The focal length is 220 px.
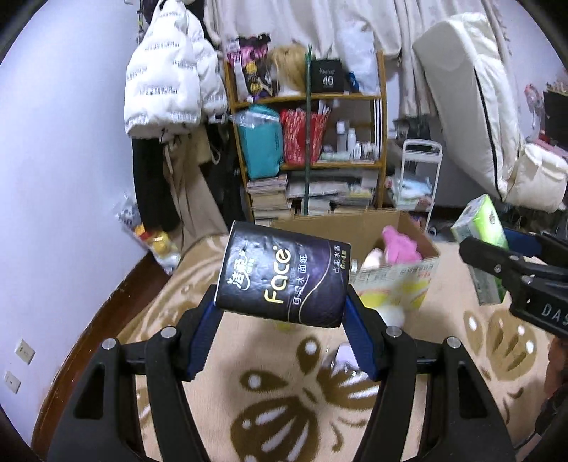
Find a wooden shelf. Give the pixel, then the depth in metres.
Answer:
(331,166), 0.979 metres

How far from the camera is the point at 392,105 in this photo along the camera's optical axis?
3.167 feet

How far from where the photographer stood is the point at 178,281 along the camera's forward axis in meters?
0.448

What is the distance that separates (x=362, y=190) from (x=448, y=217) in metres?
0.785

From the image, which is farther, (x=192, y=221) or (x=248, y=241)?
(x=192, y=221)

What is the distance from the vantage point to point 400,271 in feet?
0.806

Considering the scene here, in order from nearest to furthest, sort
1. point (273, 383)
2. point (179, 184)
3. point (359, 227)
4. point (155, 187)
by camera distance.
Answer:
point (273, 383) → point (359, 227) → point (155, 187) → point (179, 184)

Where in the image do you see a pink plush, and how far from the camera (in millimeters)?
[399,245], 299 millimeters

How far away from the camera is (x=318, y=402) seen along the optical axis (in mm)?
209

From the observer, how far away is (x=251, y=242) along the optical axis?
106 mm

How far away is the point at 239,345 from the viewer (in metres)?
0.288

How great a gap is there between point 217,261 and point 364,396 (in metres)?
0.398

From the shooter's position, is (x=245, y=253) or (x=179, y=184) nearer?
(x=245, y=253)

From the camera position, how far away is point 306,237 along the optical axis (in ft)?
0.361

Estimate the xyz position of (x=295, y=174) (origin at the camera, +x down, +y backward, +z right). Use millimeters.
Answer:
(-282, -1056, 71)

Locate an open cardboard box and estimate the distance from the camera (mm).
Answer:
[408,227], 335 mm

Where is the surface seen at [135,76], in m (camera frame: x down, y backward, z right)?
(-0.535, -0.483, -0.500)

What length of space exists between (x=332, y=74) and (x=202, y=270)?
35.63 inches

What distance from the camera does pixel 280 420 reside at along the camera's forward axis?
191mm

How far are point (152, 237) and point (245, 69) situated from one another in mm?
889

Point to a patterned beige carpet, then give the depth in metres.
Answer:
(284, 409), 0.204 metres
